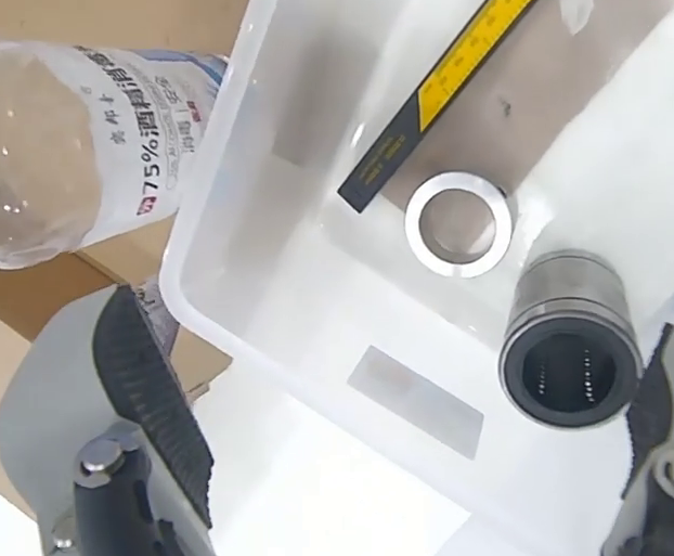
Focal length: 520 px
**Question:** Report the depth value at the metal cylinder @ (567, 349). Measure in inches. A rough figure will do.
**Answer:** 7 in

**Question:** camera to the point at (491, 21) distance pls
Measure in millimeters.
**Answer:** 205 mm

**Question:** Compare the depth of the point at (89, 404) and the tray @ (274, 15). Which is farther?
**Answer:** the tray @ (274, 15)

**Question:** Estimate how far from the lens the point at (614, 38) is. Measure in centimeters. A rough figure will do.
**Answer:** 20 cm

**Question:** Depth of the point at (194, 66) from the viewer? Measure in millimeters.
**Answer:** 221 mm

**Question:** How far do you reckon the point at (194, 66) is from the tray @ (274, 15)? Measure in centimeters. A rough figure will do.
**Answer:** 8 cm

